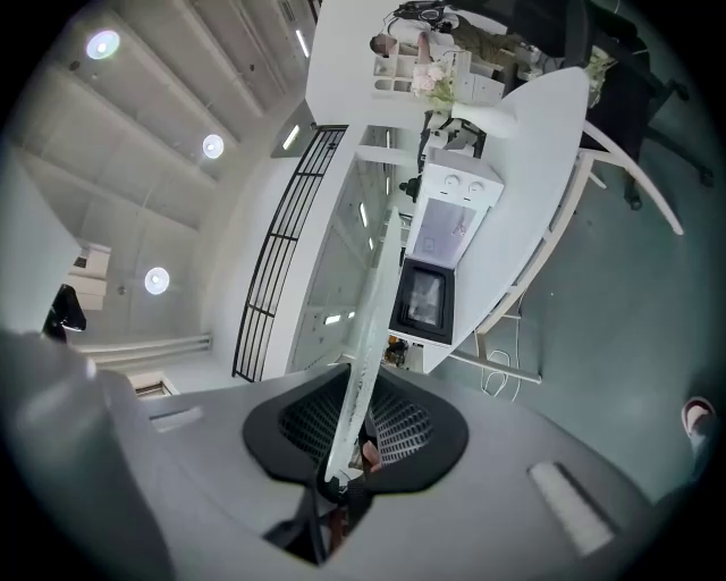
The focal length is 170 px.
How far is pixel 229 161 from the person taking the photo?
3.368 meters

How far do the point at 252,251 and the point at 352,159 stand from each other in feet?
9.163

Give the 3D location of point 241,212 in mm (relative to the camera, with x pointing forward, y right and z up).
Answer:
(3319, -2836, 1693)

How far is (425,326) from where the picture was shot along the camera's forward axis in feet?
1.965

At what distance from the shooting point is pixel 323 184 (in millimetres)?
2994

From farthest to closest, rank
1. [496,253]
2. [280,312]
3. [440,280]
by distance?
[280,312]
[440,280]
[496,253]

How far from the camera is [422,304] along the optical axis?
0.651 m

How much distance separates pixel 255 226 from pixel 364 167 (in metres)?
2.855

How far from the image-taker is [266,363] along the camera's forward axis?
2.845 m

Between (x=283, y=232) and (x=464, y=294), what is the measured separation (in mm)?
3473

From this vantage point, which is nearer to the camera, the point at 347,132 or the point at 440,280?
the point at 440,280

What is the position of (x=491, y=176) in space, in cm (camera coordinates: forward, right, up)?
(41.1, 40.5, 34.4)

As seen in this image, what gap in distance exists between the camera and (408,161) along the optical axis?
284.9cm

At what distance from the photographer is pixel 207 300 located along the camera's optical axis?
3214mm

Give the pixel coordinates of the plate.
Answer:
[366, 352]

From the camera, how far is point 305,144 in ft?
11.160

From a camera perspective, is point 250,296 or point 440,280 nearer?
point 440,280

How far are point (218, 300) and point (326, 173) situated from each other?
3615mm
